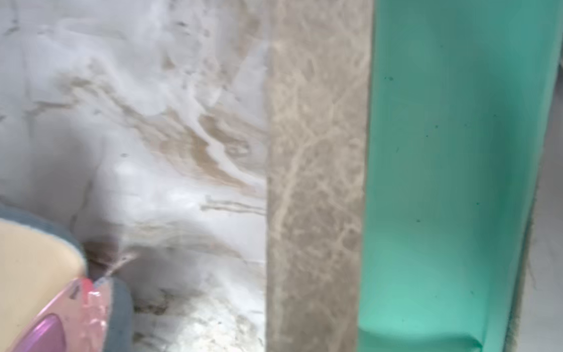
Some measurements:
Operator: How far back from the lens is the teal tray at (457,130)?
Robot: 5.1 inches
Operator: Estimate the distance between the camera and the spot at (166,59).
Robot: 5.7 inches
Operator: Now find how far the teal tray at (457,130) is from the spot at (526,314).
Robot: 3.1 inches
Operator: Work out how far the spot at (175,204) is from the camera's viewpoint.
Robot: 5.8 inches
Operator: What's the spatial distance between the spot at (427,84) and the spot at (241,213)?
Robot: 3.5 inches
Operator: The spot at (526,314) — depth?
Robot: 5.2 inches
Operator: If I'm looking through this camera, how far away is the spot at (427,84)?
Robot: 5.1 inches
